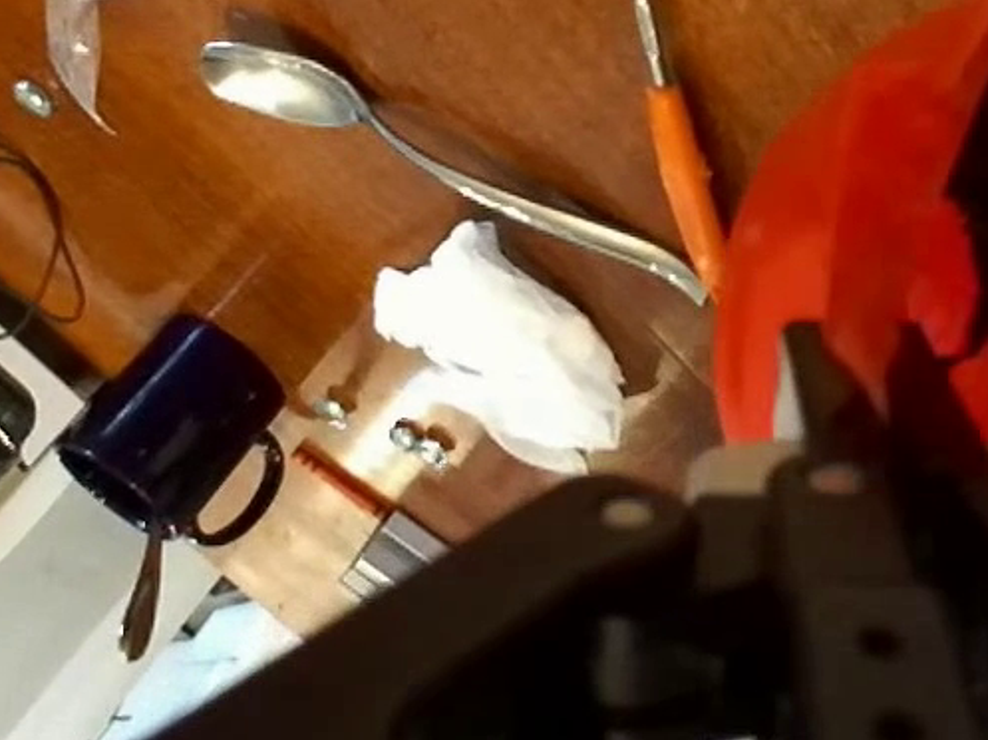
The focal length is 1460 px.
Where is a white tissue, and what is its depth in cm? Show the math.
Pixel: (527, 370)
Opposite edges: (419, 269), (605, 451)
Size in pixels = sqrt((605 - 419)**2 + (451 - 269)**2) = 260 px
True size ~ 11.0 cm
Distance = focal length * true size / size in pixels = 1460 * 11.0 / 260 = 61.8 cm
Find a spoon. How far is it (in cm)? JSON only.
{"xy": [261, 78], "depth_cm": 54.7}
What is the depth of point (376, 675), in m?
0.099
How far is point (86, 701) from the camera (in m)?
1.893
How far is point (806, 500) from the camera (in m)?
0.124
